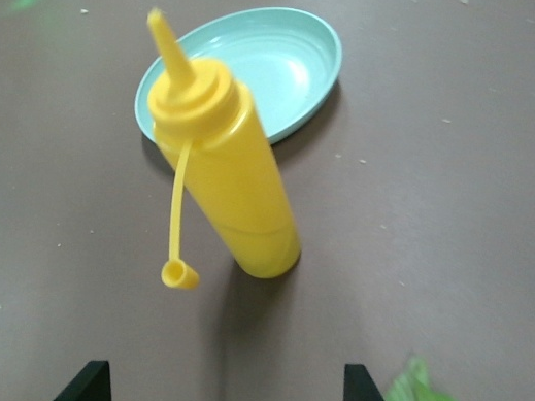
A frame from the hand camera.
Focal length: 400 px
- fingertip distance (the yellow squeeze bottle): 9.7 cm
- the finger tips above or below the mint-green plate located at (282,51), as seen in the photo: Below
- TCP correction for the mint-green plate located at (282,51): Right by 3.9 cm; up by 20.6 cm
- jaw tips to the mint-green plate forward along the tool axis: 25.6 cm
